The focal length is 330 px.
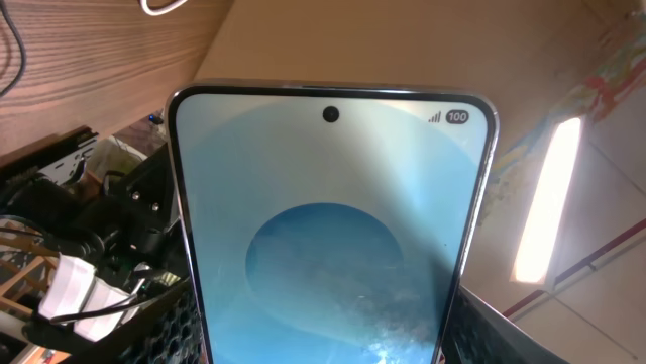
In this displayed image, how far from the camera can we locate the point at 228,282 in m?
0.085

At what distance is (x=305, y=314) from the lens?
0.293 feet

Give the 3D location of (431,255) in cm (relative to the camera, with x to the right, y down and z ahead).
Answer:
(2.7, 1.8, 8.2)

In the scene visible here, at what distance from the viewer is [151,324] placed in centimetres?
6.7

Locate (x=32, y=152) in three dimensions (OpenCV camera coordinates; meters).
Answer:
(-0.403, -0.043, 0.448)

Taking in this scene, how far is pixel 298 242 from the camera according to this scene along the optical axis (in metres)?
0.081

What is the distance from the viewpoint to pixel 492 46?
753mm

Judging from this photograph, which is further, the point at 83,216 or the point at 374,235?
the point at 83,216

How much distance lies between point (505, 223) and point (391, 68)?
7.647 ft

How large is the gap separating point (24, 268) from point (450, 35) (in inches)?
134.90

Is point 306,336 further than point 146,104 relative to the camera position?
No

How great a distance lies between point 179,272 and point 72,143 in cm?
27.5

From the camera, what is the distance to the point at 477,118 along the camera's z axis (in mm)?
69

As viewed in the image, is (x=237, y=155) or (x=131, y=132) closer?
(x=237, y=155)

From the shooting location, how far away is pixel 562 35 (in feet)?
2.396

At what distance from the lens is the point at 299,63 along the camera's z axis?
32.25 inches

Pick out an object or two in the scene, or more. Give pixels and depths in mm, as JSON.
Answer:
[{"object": "lit screen", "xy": [333, 222], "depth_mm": 79}]

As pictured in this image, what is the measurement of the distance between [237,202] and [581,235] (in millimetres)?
2628
